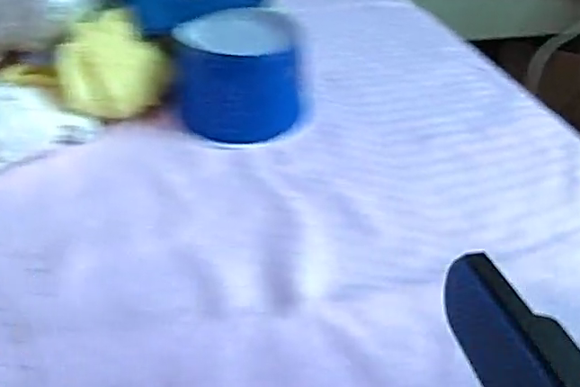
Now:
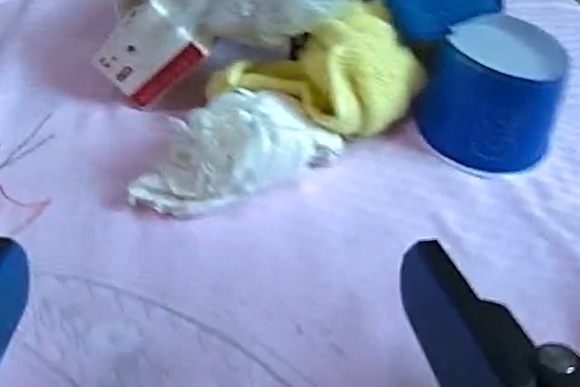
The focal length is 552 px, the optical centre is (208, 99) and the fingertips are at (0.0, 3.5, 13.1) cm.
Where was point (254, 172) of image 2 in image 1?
[6, 144]
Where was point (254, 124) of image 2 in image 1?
out of view
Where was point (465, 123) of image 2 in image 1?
[206, 103]
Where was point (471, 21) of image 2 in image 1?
[212, 15]
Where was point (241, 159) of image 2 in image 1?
out of view
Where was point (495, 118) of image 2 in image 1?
[226, 95]
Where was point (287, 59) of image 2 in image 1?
[47, 60]
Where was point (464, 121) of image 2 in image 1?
[205, 101]
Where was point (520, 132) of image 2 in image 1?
[251, 106]
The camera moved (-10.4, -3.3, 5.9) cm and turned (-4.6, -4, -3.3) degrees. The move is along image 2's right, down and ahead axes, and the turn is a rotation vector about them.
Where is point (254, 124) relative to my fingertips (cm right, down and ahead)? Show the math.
Same point in image 1: out of view, so can't triangulate
Depth: about 21.4 cm
Right of the camera = (x - centre x) * depth / focal length = (254 - 208) * 21.4 / 552 = 1.8 cm
Down from the camera = (y - centre y) * depth / focal length = (124 - 99) * 21.4 / 552 = 1.0 cm
Offset = (right, down, depth) - fingertips = (1.8, 1.0, 21.4) - (0.0, 3.5, 13.1) = (1.8, -2.5, 8.3) cm
Between the fingers? no
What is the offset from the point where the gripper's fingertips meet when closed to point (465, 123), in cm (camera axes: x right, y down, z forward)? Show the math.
Same point in image 1: (206, 103)
Lens distortion: too large to triangulate
Depth: about 23.6 cm
Right of the camera: about 11.9 cm
Down from the camera: about 1.1 cm
Offset = (right, down, depth) - fingertips = (11.9, 1.1, 23.6) - (0.0, 3.5, 13.1) = (11.9, -2.4, 10.5) cm
Between the fingers? no
